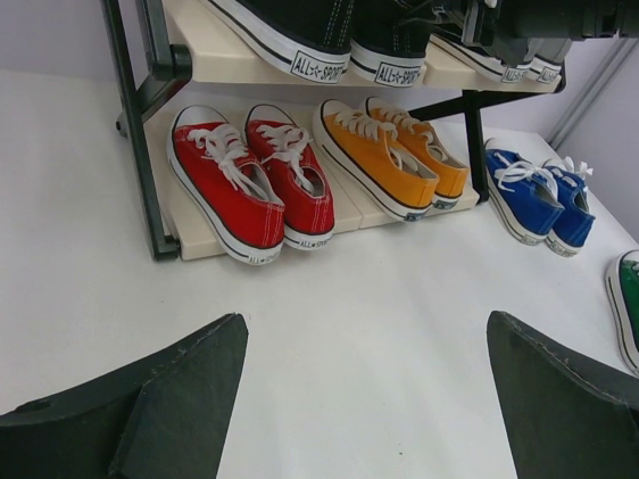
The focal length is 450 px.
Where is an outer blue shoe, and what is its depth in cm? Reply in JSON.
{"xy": [522, 189], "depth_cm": 71.8}
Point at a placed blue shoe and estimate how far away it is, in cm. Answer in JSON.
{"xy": [570, 231], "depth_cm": 69.8}
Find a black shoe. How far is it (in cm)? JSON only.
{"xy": [300, 32], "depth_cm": 30.3}
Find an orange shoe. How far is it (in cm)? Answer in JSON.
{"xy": [416, 135], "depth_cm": 64.2}
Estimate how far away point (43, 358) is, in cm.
36.8
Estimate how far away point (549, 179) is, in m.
0.726
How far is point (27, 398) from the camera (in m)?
0.345
